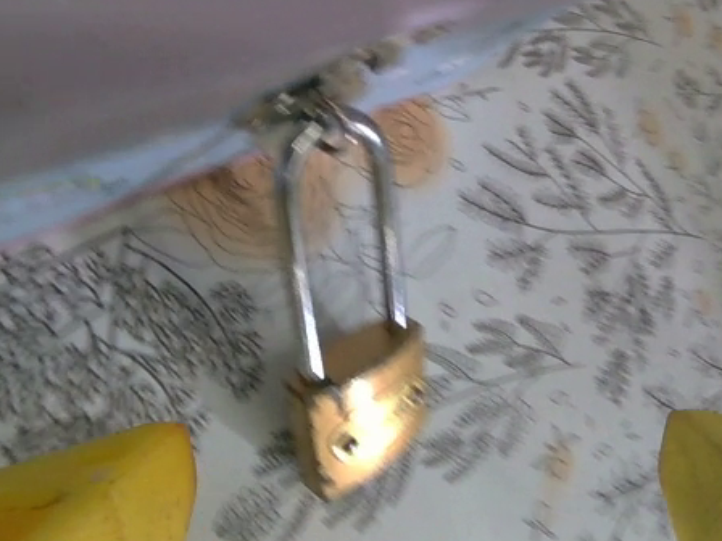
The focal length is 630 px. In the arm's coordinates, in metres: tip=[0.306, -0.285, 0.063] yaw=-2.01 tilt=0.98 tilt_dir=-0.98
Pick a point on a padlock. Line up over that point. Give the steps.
Padlock: at (356, 390)
Going straight down, the gripper lands at: (334, 447)
Offset right in the image ≈ 0.001 m
Offset up in the image ≈ 0.009 m
Image right, in the arm's axes = (cos(yaw), sin(yaw)) = (cos(-2.01), sin(-2.01)) = (-0.425, -0.905)
Image up, in the arm's axes = (-sin(yaw), cos(yaw)) = (0.905, -0.425)
Move = offset right × image right + offset up × image up = 0.001 × (-0.425, -0.905) + 0.009 × (0.905, -0.425) = (0.008, -0.005) m
Target = tip + move = (0.306, -0.285) + (0.008, -0.005) = (0.314, -0.290) m
Distance to move = √(0.008² + (-0.005)²) = 0.009 m
Lined up before the move (within 0.02 m)? 0.009 < 0.02, so yes
